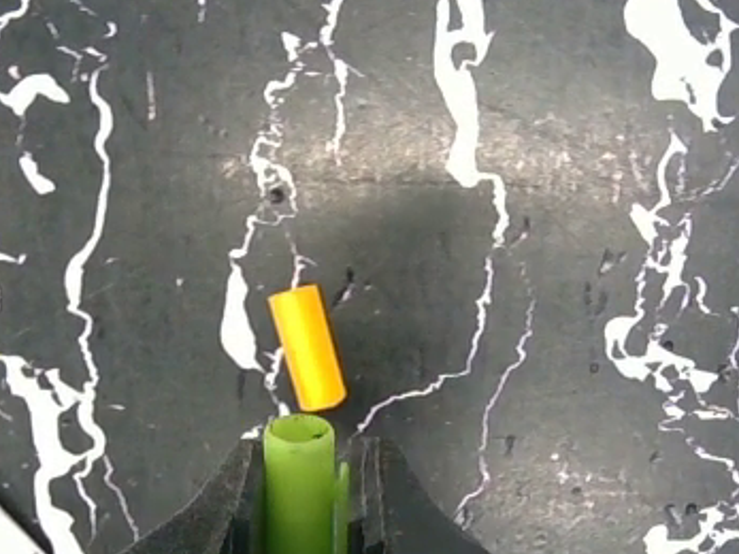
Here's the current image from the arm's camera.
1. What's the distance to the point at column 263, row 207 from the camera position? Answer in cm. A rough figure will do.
Depth: 21 centimeters.
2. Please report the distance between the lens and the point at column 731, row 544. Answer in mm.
Looks like 216 millimeters.
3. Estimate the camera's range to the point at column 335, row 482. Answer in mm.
Around 134 millimeters.
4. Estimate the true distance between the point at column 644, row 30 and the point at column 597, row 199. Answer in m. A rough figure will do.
Around 0.04 meters.
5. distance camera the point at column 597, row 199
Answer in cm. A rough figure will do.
21 centimeters.
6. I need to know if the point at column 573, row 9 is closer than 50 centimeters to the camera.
yes
